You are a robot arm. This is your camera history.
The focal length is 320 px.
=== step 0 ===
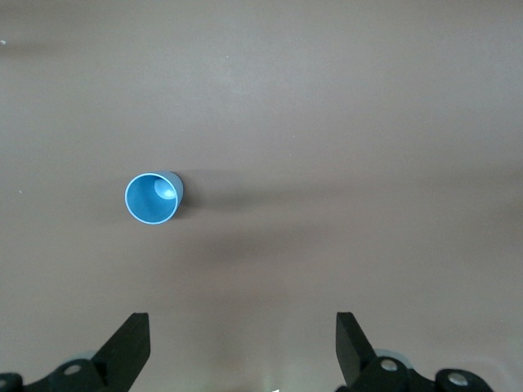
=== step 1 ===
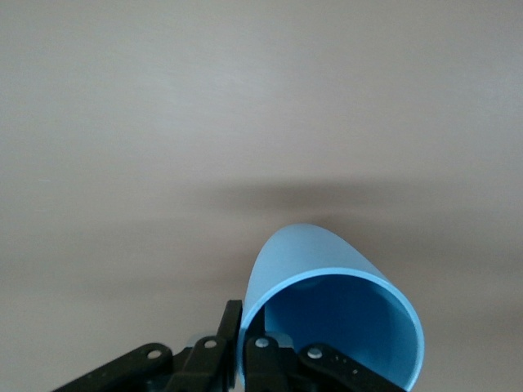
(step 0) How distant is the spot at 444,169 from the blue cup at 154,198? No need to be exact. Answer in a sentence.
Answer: Between the blue cup at 154,198 and the spot at 444,169, the distance is 54cm.
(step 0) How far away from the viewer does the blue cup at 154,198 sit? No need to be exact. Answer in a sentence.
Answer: The camera is separated from the blue cup at 154,198 by 56cm.
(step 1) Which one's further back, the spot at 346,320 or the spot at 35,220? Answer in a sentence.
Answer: Of the spot at 346,320 and the spot at 35,220, the one sitting further away is the spot at 35,220.
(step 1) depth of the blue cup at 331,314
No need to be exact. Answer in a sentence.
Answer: Looking through the camera, the blue cup at 331,314 is about 22cm away.
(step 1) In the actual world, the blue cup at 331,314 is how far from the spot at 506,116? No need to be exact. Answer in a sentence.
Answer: The distance from the blue cup at 331,314 to the spot at 506,116 is 29cm.
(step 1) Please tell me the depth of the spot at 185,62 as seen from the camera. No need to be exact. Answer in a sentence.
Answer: The distance from the camera to the spot at 185,62 is 31cm.
